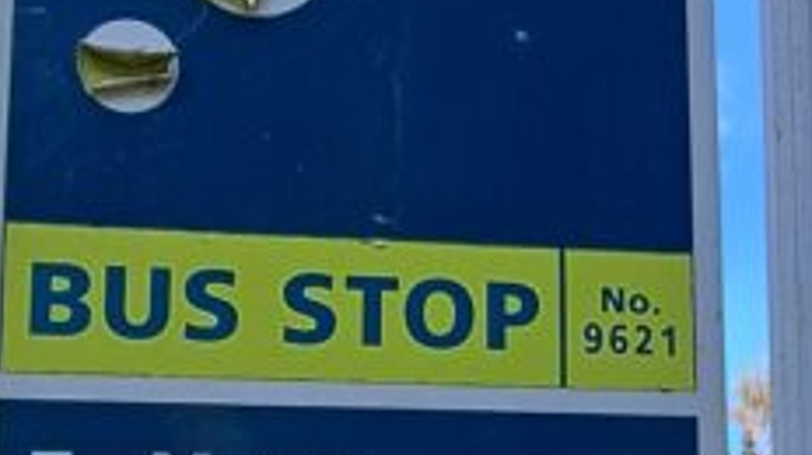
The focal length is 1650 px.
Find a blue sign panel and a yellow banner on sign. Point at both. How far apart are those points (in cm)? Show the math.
Blue sign panel: pixel (344, 292), depth ≈ 86.0 cm
Yellow banner on sign: pixel (337, 309), depth ≈ 86.0 cm
Gap in the image plane ≈ 1.0 cm
Depth gap = 86.0 − 86.0 = 0.0 cm
Straight-line distance = √(gap in the image plane² + depth gap²) = √(1.0² + 0.0²) = 1.0 cm
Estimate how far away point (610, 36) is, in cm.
90.3
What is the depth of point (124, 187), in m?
0.852
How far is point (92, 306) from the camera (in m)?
0.843
